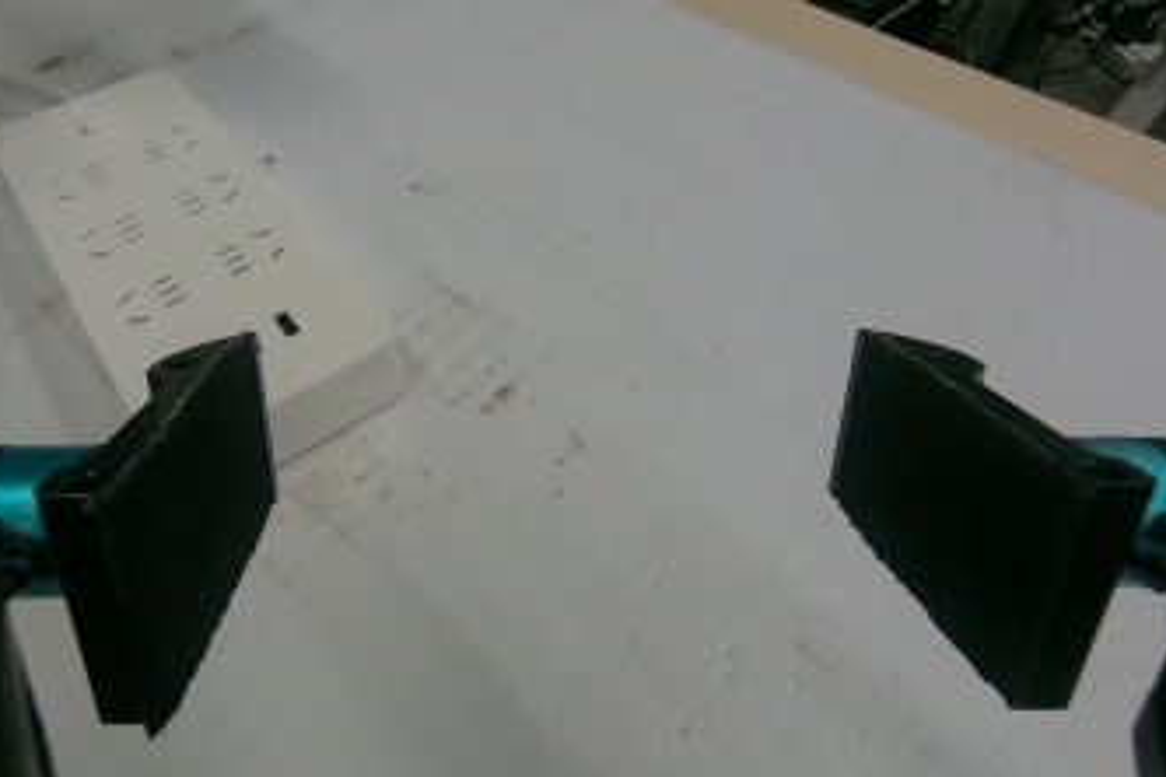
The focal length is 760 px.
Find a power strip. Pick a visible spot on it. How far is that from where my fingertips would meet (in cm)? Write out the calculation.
Where the fingertips would meet: at (552, 463), depth: about 11.2 cm
Power strip: at (187, 253), depth: about 28.0 cm
Forward = object depth - fingertip depth = 28.0 - 11.2 = 16.8 cm
Right of the fingertips: about -12.1 cm
Down from the fingertips: about -6.8 cm
Total distance = sqrt(forward^2 + right^2 + down^2) = sqrt(16.8^2 + (-12.1)^2 + (-6.8)^2) = 21.8 cm
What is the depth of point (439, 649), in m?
0.221
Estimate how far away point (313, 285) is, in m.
0.267
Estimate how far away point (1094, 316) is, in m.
0.283
